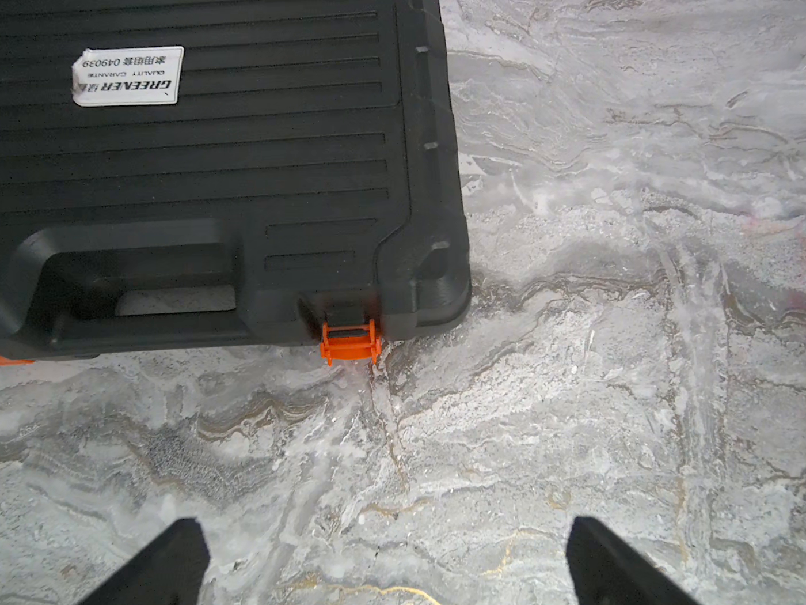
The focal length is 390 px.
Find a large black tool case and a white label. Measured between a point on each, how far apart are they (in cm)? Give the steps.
Large black tool case: at (274, 193), depth ≈ 20.9 cm
White label: at (117, 76), depth ≈ 23.4 cm
Gap across the image ≈ 12.7 cm
Depth gap = 23.4 - 20.9 = 2.5 cm
Total distance = √(gap across the image² + depth gap²) = √(12.7² + 2.5²) = 12.9 cm
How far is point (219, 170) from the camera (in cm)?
21.5
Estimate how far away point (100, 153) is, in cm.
22.1
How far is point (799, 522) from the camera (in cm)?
23.3
